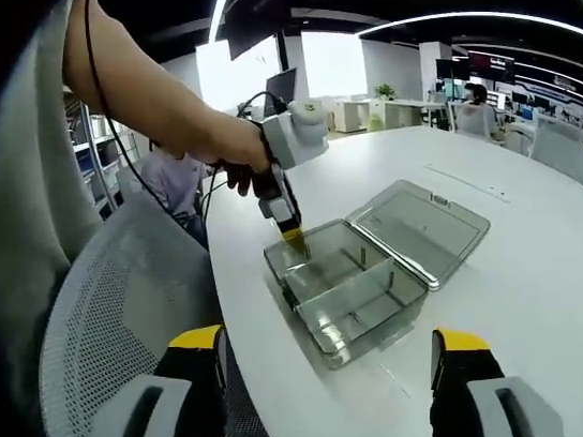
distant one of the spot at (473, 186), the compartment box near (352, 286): spot at (473, 186)
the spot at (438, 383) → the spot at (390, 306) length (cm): 17.8
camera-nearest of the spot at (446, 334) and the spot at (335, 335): spot at (446, 334)
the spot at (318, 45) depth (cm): 363.4
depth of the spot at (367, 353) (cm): 18.0
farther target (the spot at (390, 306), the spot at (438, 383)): spot at (390, 306)
